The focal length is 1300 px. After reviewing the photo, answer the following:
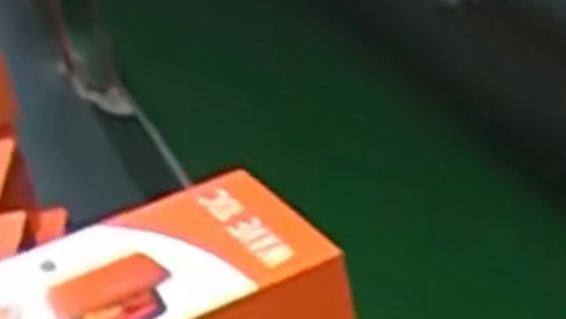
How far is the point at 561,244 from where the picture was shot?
140.8 centimetres

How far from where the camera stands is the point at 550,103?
51.94 inches

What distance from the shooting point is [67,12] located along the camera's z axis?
1.349m

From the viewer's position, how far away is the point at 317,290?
528mm

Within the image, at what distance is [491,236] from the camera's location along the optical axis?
1.555 meters

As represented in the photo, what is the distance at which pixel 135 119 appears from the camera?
4.254 feet

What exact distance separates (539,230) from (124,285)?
976 millimetres

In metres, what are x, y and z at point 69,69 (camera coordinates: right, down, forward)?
(-0.215, -0.090, 1.359)

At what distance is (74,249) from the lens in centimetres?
55.7

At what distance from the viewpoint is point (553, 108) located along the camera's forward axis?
131.1 cm

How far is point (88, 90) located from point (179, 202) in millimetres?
783

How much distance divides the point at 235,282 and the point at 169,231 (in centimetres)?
5.2

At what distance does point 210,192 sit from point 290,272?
0.221ft

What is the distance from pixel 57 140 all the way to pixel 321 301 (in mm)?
889

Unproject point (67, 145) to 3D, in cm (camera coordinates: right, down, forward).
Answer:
(-21.9, -1.3, 137.0)

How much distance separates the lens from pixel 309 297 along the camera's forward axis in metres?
0.527

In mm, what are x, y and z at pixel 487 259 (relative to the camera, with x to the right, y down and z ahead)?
(250, 123, 1585)
